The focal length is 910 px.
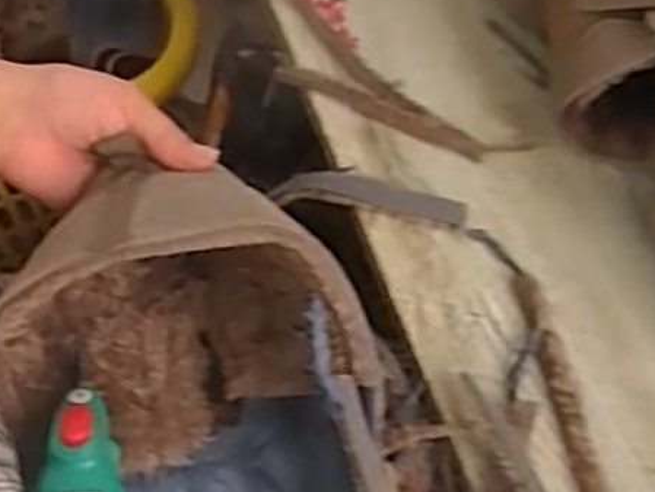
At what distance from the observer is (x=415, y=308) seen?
48.7 cm

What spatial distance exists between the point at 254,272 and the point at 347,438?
10.5cm

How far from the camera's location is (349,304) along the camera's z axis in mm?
410

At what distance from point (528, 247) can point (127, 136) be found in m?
0.225

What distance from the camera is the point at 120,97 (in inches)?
18.36

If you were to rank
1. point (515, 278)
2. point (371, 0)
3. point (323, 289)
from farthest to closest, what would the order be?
1. point (371, 0)
2. point (515, 278)
3. point (323, 289)

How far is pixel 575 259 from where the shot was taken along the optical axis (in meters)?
0.509

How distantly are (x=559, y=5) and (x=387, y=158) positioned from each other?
4.74 inches

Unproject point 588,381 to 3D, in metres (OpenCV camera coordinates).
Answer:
(0.132, 0.070, 0.476)

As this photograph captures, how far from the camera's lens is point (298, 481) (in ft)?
1.434

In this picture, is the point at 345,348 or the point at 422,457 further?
the point at 422,457

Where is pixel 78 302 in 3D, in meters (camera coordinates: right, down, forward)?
(-0.131, 0.030, 0.466)

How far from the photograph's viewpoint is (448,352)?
48.0 centimetres

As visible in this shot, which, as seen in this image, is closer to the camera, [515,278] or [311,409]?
[311,409]

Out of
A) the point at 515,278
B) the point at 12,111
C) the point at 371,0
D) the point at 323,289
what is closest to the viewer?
the point at 323,289

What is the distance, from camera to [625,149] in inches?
20.83

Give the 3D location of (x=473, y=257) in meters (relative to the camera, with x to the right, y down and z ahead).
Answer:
(0.078, 0.007, 0.502)

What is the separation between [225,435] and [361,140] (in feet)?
0.611

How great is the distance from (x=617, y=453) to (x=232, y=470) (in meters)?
0.194

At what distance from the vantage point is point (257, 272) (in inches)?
18.16

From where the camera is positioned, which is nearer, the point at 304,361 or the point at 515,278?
the point at 304,361

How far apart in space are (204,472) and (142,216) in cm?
13.4

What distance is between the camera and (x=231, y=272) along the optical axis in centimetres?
47.8
